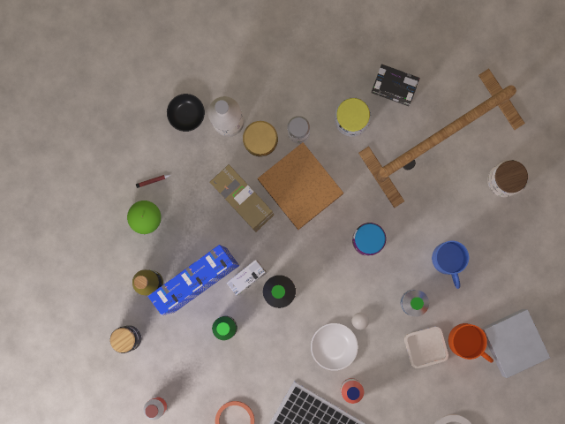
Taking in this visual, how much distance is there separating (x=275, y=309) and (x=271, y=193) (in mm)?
286

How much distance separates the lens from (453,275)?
3602 millimetres

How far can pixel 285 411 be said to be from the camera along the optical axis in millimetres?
3606

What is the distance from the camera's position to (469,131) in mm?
3648

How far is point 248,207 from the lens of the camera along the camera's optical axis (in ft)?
11.24

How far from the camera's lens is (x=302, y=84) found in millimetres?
3660

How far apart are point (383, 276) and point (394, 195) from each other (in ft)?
0.64

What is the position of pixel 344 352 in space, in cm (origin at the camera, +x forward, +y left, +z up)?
(362.3, -15.0, -33.8)

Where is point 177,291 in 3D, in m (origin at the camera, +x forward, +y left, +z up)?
(3.315, 0.231, -0.176)

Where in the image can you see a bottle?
[351, 390]

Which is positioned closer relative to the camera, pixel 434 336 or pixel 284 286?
pixel 284 286

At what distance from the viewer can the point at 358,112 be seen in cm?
354.9

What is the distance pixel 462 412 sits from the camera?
3616mm

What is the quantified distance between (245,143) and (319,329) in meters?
0.48

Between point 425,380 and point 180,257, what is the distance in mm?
664

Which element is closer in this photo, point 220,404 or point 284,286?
point 284,286

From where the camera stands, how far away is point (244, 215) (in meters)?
3.43
